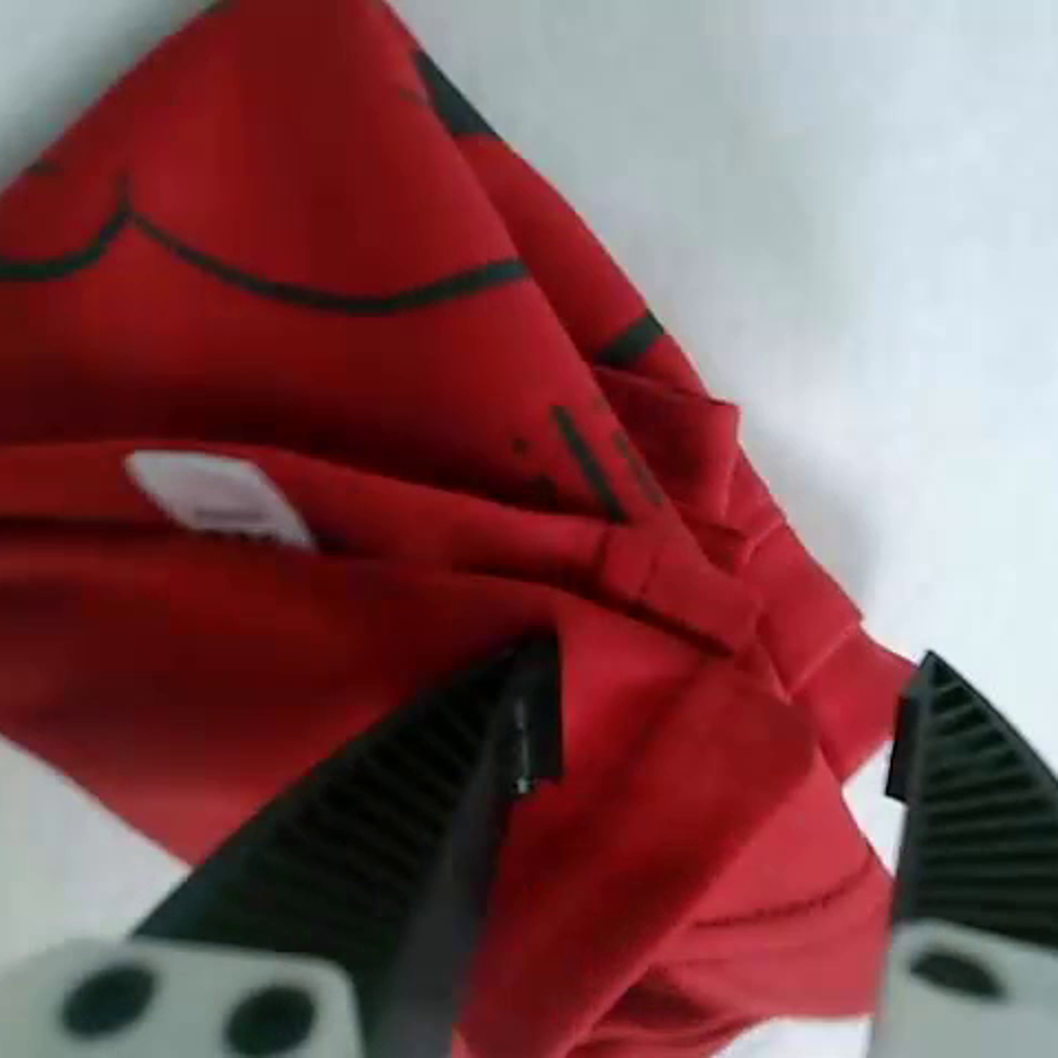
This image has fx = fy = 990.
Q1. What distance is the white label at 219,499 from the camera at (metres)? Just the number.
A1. 0.132

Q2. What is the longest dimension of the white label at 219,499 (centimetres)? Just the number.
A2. 2.1

